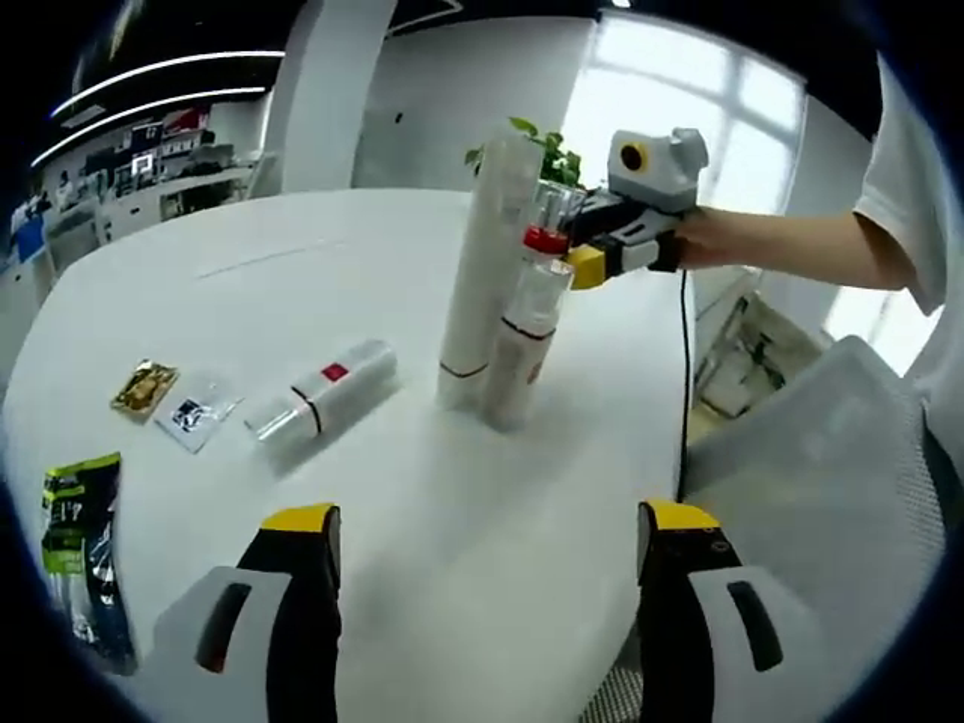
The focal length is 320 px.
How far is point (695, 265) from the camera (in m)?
0.250
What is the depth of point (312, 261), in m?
0.395
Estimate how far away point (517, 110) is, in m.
2.022
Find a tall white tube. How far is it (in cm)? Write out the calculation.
Position in the image: (487, 274)
Opposite edges: (459, 264), (515, 277)
Span in the image = √((515 - 459)² + (277 - 264)²) = 57 px
Physical span ≈ 3.4 cm
Distance from the camera = focal length · physical span / span in the image = 320 · 3.4 / 57 = 19.1 cm
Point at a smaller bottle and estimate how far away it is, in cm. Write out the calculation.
Position in the image: (527, 330)
Opposite edges: (498, 334), (547, 351)
Span in the image = √((547 - 498)² + (351 - 334)²) = 52 px
Physical span ≈ 3.2 cm
Distance from the camera = focal length · physical span / span in the image = 320 · 3.2 / 52 = 19.7 cm
